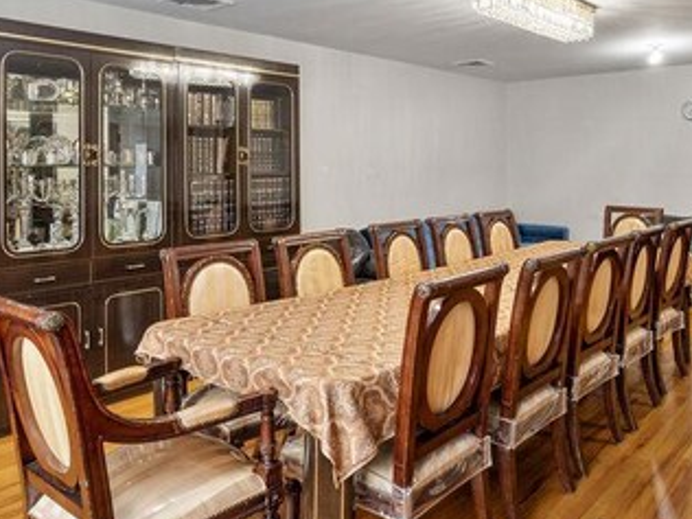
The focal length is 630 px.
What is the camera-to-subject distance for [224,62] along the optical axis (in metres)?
4.17

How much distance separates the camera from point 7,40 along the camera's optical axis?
11.0 ft

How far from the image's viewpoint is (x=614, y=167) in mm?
6644

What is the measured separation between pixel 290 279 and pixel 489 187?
4.84 m

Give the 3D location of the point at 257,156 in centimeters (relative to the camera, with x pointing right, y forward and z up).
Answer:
(-60, 451, 74)

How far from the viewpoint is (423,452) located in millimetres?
1951

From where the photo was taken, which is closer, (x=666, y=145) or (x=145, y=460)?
(x=145, y=460)

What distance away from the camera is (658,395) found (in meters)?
3.49

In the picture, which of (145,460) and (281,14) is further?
(281,14)

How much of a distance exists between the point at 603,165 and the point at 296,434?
5.69 m

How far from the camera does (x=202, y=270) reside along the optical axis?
2835mm

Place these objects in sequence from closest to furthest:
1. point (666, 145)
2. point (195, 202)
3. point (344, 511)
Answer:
point (344, 511)
point (195, 202)
point (666, 145)

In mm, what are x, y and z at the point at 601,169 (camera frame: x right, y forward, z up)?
(2892, 6754, 1013)

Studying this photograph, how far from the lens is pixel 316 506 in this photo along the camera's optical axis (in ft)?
6.19

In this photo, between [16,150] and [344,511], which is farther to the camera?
[16,150]

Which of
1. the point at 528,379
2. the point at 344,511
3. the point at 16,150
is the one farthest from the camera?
the point at 16,150

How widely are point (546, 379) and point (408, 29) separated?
2922 mm

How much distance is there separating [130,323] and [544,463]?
7.96 ft

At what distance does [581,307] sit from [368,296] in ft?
3.05

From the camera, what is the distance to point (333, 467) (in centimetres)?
184

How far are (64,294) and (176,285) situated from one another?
3.97 feet

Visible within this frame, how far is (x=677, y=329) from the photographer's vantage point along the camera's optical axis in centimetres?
373

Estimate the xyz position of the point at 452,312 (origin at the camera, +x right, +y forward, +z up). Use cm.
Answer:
(32, 188, -15)
